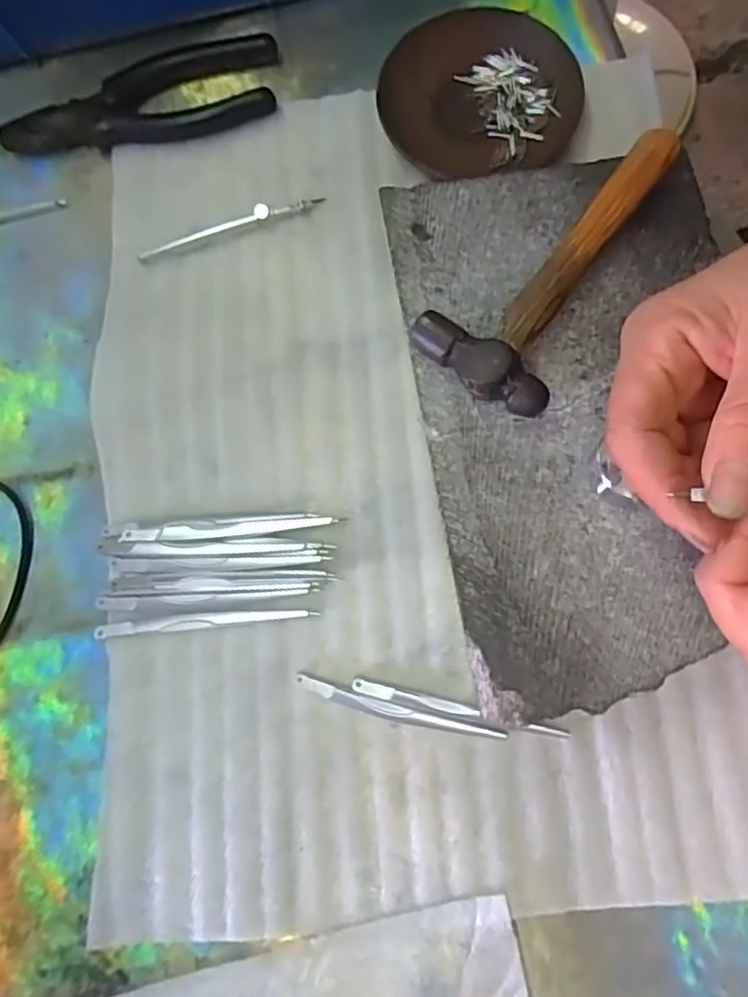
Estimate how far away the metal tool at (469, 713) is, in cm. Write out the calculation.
Edge pixels: (351, 684), (567, 738)
Actual size across the line of sight ≈ 10.5 cm
Size in pixels = sqrt((567 - 351)^2 + (738 - 684)^2) = 223 px
Focal length ≈ 650 px
Distance from the camera = focal length * actual size / size in pixels = 650 * 10.5 / 223 = 30.6 cm
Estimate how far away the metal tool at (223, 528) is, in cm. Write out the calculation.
Edge pixels: (112, 537), (341, 518)
Actual size across the line of sight ≈ 11.6 cm
Size in pixels = sqrt((341 - 112)^2 + (537 - 518)^2) = 230 px
Distance from the camera = focal length * actual size / size in pixels = 650 * 11.6 / 230 = 32.8 cm
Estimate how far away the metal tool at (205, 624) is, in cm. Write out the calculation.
Edge pixels: (94, 632), (314, 611)
Actual size across the line of sight ≈ 10.9 cm
Size in pixels = sqrt((314 - 94)^2 + (632 - 611)^2) = 221 px
Distance from the camera = focal length * actual size / size in pixels = 650 * 10.9 / 221 = 32.1 cm
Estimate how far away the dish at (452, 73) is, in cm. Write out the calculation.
Edge pixels: (376, 93), (585, 93)
Actual size across the line of sight ≈ 12.2 cm
Size in pixels = 585 - 376 = 209 px
Distance from the camera = focal length * actual size / size in pixels = 650 * 12.2 / 209 = 37.9 cm
